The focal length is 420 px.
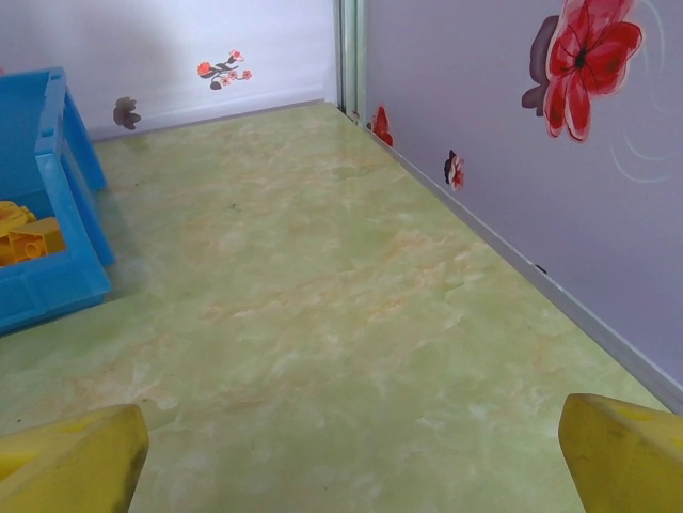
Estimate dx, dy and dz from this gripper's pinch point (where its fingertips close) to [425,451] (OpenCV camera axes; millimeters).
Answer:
(41, 67, 128)

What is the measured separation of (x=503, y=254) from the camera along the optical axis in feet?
1.350

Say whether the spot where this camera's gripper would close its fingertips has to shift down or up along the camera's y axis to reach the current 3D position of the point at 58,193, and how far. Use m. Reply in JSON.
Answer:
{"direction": "up", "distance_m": 0.075}

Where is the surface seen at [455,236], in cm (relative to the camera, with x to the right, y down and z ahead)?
(9.6, -1.8, 36.2)

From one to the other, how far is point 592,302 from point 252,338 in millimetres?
283

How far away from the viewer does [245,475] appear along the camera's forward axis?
0.700ft

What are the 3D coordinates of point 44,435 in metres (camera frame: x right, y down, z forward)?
(-0.055, 0.033, 0.076)

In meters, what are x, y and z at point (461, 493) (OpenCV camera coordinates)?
(0.058, 0.117, 0.205)

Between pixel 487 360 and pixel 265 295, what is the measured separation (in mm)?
162

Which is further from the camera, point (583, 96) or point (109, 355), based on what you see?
point (583, 96)

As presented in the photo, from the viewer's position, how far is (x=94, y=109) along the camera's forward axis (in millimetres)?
522

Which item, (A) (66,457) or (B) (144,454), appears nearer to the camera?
(A) (66,457)

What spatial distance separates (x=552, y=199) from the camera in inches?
14.28

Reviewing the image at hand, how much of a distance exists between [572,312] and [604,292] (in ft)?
0.097

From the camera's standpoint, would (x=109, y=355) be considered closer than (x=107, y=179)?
Yes

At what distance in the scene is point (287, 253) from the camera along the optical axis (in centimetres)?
34.9

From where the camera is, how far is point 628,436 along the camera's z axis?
0.072 metres

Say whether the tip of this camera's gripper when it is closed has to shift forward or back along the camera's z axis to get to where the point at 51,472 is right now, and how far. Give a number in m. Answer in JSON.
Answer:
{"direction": "back", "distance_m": 0.026}

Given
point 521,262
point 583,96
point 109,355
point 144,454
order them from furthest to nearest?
point 521,262
point 583,96
point 109,355
point 144,454

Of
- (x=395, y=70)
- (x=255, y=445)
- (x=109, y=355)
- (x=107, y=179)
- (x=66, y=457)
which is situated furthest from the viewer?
(x=395, y=70)

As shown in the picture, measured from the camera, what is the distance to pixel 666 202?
0.905 feet

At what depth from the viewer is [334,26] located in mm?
583

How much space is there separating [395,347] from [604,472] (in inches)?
7.73

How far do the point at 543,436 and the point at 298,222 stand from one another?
25.4 centimetres

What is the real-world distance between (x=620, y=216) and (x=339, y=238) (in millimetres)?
218

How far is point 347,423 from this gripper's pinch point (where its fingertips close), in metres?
0.152

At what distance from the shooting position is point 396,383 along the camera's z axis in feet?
0.830
